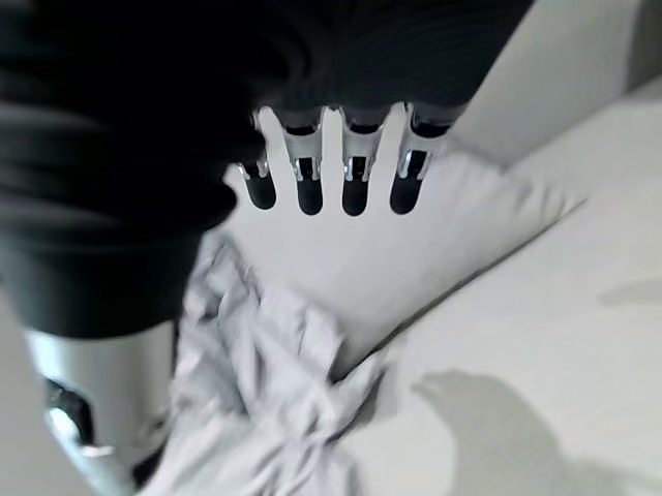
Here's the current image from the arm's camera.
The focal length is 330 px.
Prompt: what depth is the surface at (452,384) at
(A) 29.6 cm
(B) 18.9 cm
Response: A

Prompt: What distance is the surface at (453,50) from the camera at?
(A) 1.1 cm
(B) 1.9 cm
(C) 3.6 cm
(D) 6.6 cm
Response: D

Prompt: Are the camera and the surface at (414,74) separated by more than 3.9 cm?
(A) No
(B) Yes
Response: B

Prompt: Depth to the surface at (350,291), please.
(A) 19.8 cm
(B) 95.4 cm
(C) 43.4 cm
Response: C

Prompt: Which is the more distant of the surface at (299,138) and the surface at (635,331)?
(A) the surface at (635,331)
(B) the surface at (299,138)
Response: A

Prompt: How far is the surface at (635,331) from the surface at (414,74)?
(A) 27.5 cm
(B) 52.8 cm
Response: A

